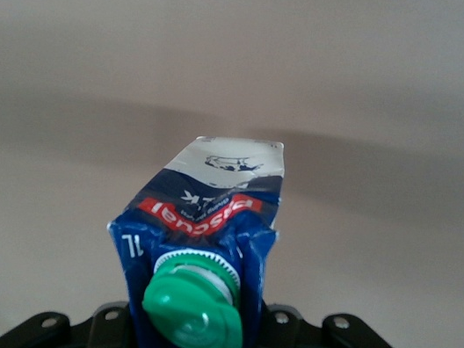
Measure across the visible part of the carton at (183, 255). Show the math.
Physical size: about 5.4 cm
Endpoints: (116, 248), (265, 264)
Size in the image = sqrt((265 - 116)^2 + (264 - 248)^2) = 150 px
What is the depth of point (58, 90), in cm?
42.6
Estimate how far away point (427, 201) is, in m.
0.434
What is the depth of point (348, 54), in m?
0.369
